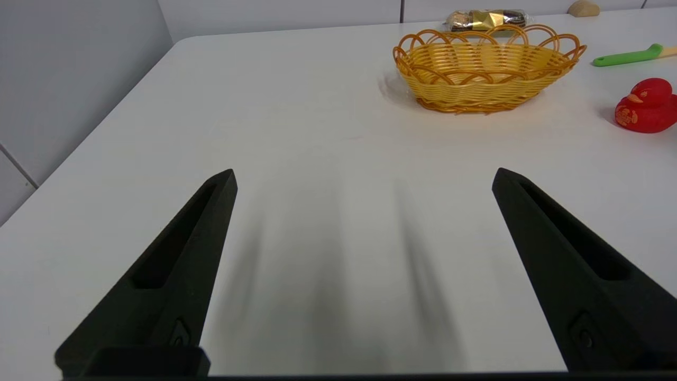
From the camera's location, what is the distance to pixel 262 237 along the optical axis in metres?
0.234

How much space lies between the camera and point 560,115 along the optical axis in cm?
33.2

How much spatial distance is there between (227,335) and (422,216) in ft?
0.479

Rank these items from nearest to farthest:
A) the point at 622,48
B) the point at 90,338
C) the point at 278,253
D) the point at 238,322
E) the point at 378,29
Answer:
1. the point at 90,338
2. the point at 238,322
3. the point at 278,253
4. the point at 622,48
5. the point at 378,29

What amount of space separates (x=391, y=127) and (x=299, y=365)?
0.230 metres

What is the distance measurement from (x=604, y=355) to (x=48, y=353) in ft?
0.798

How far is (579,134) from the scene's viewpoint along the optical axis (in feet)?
1.008

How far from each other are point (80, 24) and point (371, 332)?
1.398 ft

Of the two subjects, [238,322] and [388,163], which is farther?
[388,163]

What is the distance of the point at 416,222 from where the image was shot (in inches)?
9.35

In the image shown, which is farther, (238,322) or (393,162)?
(393,162)

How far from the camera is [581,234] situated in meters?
0.085

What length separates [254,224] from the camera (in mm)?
244

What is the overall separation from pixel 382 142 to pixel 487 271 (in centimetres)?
15.2

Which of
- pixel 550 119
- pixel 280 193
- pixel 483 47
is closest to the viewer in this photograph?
pixel 280 193

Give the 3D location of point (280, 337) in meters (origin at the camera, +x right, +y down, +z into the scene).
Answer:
(-0.034, 0.076, 0.181)

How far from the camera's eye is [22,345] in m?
0.184

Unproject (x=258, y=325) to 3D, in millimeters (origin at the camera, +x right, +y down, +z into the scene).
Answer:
(-46, 71, 186)

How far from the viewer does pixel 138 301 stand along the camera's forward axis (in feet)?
0.225

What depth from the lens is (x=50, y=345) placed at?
0.601ft

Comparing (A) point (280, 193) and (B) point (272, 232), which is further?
(A) point (280, 193)

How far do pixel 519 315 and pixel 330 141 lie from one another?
20.7 cm

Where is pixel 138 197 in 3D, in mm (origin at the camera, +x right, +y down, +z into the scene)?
(-164, 2, 271)
